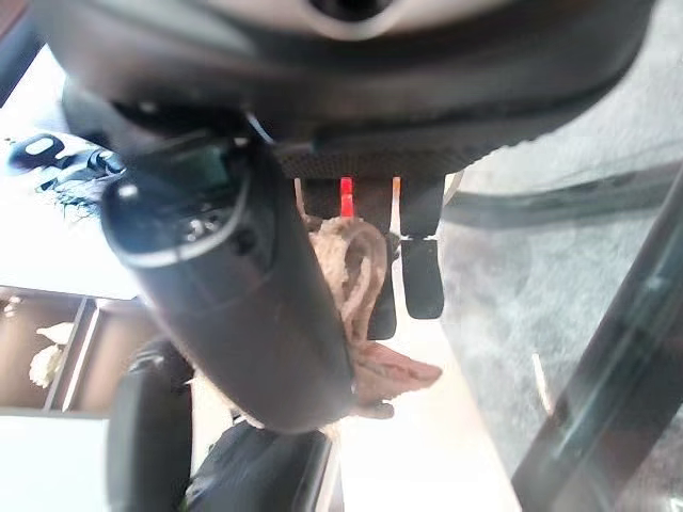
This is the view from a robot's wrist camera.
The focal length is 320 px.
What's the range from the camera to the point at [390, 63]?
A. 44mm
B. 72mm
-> A
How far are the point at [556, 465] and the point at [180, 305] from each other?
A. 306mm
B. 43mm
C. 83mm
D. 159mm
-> A
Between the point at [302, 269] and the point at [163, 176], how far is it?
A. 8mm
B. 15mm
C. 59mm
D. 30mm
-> D
